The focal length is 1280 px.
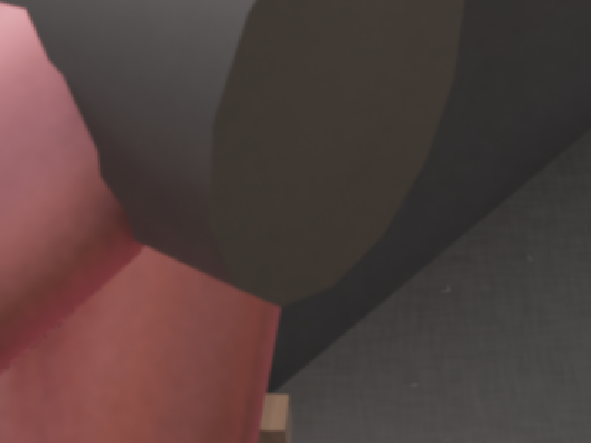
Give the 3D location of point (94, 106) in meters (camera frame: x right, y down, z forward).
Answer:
(-0.038, -0.022, 0.242)

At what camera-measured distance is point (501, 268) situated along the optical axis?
731 millimetres

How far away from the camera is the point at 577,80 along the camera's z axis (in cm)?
77.9

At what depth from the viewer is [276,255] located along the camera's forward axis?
260mm

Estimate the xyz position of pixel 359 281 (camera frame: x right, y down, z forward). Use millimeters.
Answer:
(34, 32, 690)

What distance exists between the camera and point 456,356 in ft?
2.241

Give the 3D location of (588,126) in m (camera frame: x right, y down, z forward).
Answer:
(0.185, -0.060, 0.817)

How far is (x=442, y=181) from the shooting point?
0.710 metres

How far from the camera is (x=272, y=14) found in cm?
22.8

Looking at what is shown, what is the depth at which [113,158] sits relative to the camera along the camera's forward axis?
9.61 inches

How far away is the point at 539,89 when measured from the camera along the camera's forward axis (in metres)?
0.747

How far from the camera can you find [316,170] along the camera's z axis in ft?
0.856
